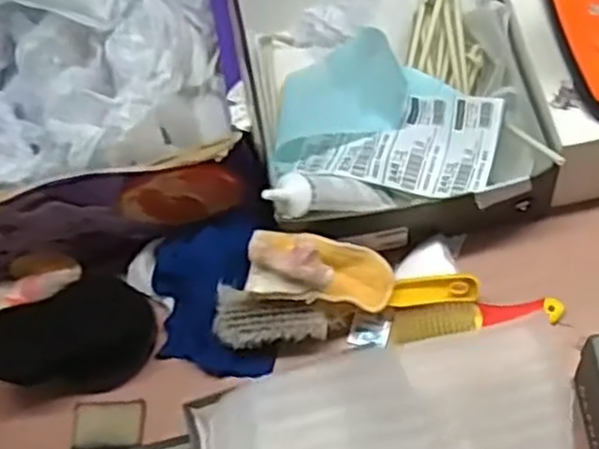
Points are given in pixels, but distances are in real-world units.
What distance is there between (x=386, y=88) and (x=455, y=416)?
1.117 ft

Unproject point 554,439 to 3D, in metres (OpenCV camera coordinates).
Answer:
(0.194, 0.164, 0.522)

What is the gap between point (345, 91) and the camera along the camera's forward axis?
2.489 feet

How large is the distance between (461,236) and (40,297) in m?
0.382

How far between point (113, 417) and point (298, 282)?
215 millimetres

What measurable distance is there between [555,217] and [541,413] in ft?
0.827

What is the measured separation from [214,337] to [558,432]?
0.311 meters

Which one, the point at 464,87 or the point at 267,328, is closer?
the point at 267,328

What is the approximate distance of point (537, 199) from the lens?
2.172 feet

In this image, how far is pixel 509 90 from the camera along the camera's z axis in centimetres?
70.7

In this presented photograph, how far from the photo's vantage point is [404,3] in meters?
0.754

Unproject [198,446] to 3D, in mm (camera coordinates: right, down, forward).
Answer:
(-74, 174, 591)

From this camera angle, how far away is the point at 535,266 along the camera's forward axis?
699 millimetres

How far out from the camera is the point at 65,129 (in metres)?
0.636

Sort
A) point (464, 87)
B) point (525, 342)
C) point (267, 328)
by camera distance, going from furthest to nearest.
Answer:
1. point (464, 87)
2. point (267, 328)
3. point (525, 342)

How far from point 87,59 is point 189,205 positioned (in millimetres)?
148

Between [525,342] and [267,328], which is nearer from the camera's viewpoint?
[525,342]

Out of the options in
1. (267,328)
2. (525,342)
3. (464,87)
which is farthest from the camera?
(464,87)

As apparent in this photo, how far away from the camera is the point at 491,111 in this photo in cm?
67.4

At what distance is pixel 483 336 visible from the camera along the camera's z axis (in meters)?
0.559

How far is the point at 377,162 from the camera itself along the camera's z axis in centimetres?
72.3

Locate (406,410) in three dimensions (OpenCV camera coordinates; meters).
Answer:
(0.078, 0.133, 0.515)
